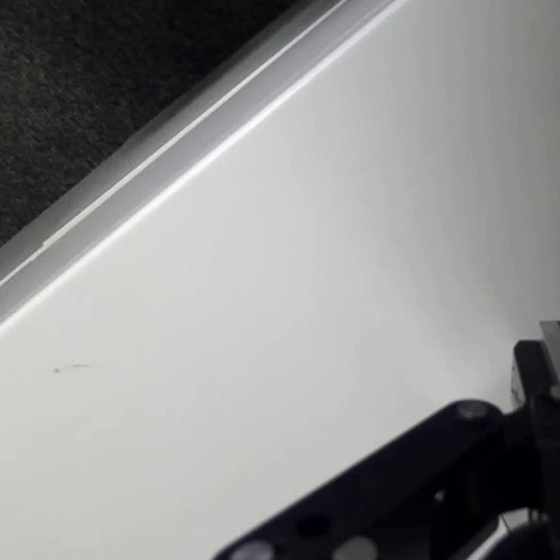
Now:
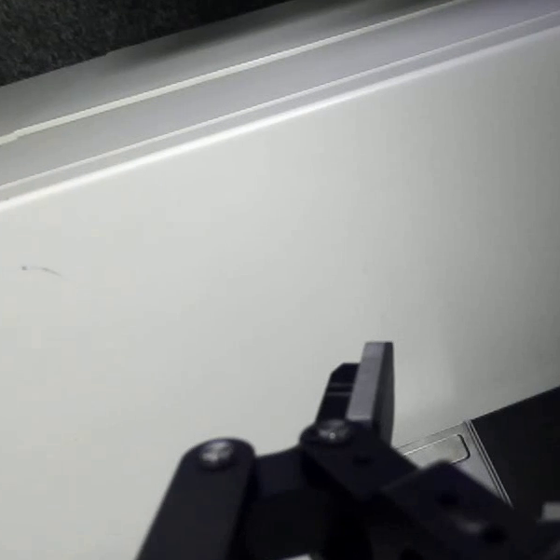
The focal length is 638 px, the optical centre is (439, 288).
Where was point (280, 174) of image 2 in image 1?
[259, 195]
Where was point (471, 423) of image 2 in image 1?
hidden
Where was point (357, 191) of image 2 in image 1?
[343, 184]
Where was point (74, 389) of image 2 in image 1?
[152, 465]
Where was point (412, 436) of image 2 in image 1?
hidden
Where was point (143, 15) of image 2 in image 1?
[150, 91]
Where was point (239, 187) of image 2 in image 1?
[225, 222]
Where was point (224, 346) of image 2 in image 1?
[274, 381]
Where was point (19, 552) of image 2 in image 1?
out of view
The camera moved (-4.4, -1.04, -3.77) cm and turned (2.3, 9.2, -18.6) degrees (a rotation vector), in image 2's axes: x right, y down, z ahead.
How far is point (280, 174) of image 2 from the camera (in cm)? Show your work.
In image 1: (259, 195)
Lens distortion: small
Without the rotation = (259, 195) rotated by (-2.3, -9.2, 18.6) degrees = (184, 144)
Disparity in x = 184 − 280 = -96 px
Pixels from centre = 184 − 439 = -255 px
Depth = (focal length × move right − pixels from centre × move ahead) ÷ disparity = (638 × (-4.4) − (-255) × (-3.77)) ÷ (-96) = (-2807.2 − 961.35) ÷ (-96) = -3768.55 ÷ (-96) = 39.3 cm
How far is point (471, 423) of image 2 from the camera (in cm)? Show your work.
In image 1: hidden, so can't triangulate
Estimated depth ≈ 50.3 cm
